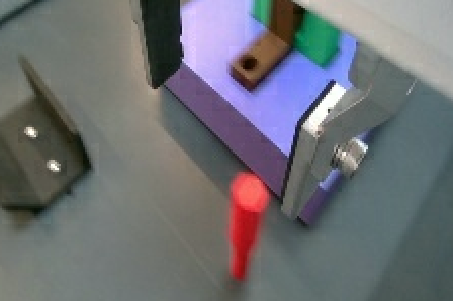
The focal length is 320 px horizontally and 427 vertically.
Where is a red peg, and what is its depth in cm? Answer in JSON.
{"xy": [249, 196], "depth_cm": 20.8}
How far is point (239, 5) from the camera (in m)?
0.378
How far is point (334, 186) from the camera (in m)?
0.315
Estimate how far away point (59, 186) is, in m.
0.328
